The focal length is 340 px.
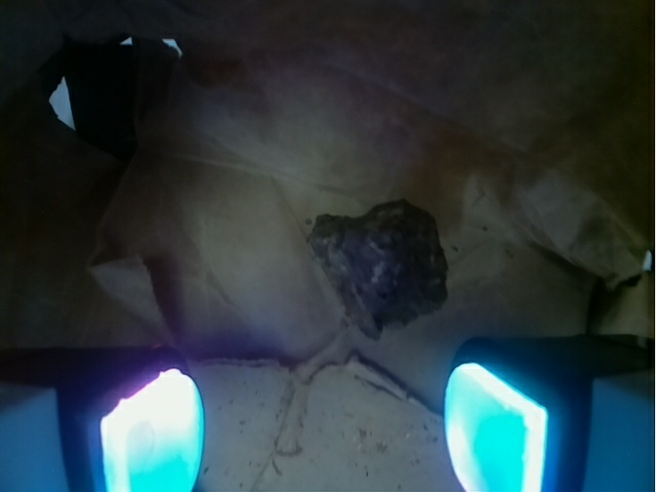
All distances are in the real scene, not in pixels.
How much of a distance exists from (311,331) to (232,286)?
2.8 cm

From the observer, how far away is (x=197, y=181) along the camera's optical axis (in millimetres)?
111

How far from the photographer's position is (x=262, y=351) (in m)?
0.102

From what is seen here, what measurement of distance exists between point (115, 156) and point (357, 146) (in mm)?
81

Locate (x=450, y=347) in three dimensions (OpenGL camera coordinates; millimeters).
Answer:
(43, -30, -103)

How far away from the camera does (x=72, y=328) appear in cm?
10.3

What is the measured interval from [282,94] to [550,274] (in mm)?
106

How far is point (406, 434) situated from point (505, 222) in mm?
74

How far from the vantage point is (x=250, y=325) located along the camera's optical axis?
103 mm

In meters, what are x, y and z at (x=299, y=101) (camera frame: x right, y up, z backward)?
(-0.004, 0.049, -0.110)

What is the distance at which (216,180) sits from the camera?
0.111 meters

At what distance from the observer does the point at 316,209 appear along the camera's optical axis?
110mm

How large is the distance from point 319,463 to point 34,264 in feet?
0.348

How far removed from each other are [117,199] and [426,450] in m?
0.126

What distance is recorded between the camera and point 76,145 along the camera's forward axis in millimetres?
104

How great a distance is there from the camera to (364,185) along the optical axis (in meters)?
0.113

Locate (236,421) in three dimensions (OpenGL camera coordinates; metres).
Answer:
(-0.023, -0.051, -0.100)

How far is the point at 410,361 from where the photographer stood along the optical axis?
102 millimetres
